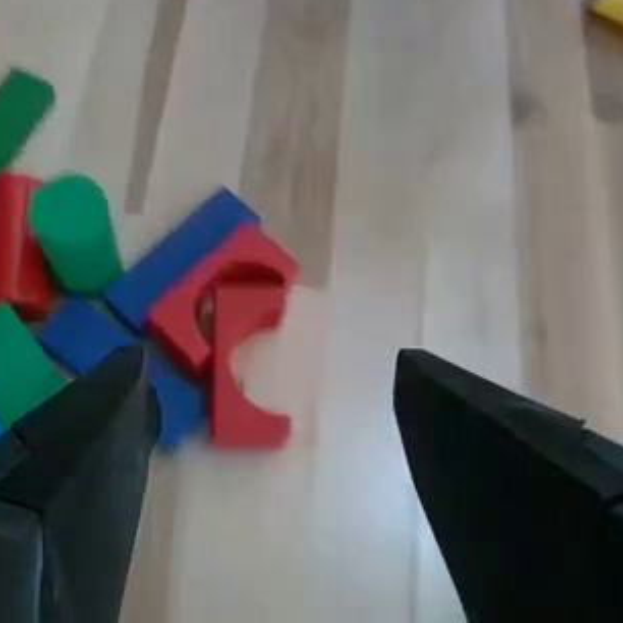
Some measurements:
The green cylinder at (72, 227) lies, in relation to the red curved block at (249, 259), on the left side of it in the image.
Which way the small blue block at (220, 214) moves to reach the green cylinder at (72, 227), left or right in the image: left.
